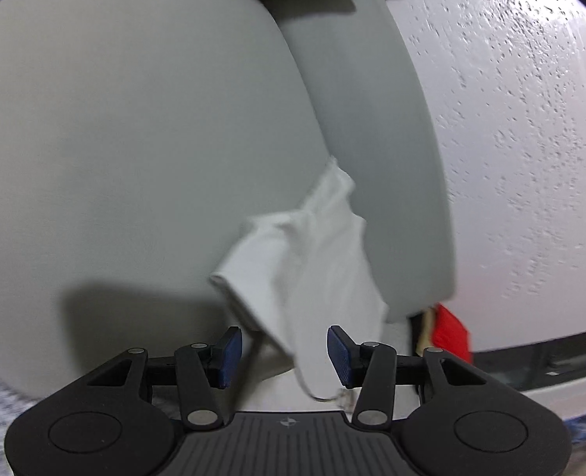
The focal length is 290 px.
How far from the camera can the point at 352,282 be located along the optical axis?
473 millimetres

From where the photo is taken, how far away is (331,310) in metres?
0.370

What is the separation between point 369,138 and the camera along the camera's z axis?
57.3 centimetres

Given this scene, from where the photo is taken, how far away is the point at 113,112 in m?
0.130

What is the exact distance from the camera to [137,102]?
0.147 meters

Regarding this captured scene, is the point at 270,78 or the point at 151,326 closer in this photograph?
the point at 151,326

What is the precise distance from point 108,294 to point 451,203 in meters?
0.804

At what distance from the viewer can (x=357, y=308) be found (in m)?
0.481

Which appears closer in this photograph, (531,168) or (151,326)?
(151,326)

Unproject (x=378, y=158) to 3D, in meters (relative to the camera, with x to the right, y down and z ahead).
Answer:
(0.182, -0.172, 0.586)

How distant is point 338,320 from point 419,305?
1.404ft

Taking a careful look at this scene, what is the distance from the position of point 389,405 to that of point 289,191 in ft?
0.911

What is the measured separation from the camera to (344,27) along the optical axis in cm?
49.3

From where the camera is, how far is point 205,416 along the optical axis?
2.25 inches

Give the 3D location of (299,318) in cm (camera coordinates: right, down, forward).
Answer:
(0.6, 8.0, 28.2)

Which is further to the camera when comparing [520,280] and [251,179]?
[520,280]

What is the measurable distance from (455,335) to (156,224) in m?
0.829

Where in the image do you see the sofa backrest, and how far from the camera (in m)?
(369, 145), 0.577 m
